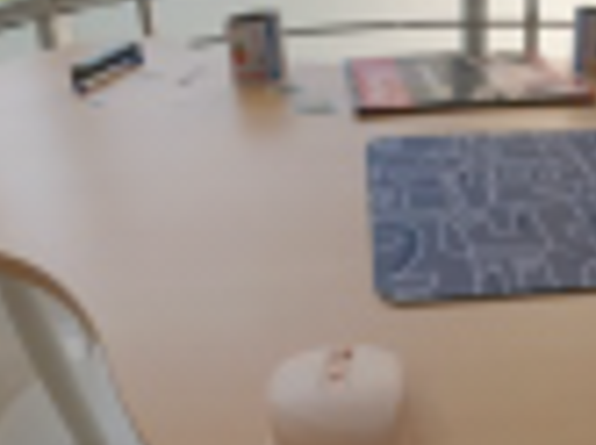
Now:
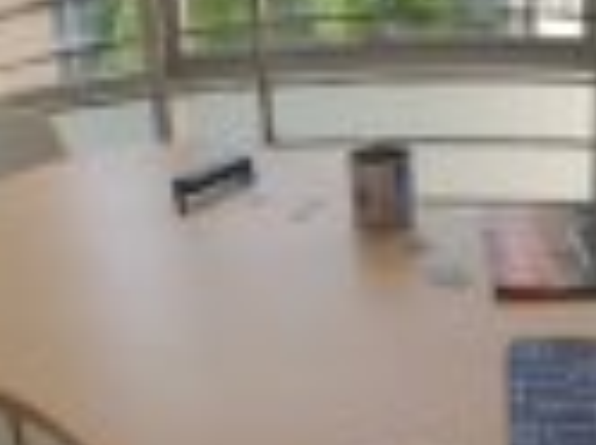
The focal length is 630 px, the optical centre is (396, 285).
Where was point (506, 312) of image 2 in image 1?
[365, 125]
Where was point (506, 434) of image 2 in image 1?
[366, 200]
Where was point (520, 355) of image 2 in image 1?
[376, 149]
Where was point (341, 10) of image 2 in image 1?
out of view
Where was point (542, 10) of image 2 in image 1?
out of view
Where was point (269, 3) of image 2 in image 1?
out of view
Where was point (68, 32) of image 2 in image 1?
out of view
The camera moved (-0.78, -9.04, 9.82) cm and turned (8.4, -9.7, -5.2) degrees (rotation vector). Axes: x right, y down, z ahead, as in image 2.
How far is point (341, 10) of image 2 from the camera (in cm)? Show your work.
In image 1: out of view, so can't triangulate
Depth ≈ 190.0 cm
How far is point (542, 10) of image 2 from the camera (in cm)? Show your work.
In image 1: out of view, so can't triangulate
Depth ≈ 182.2 cm
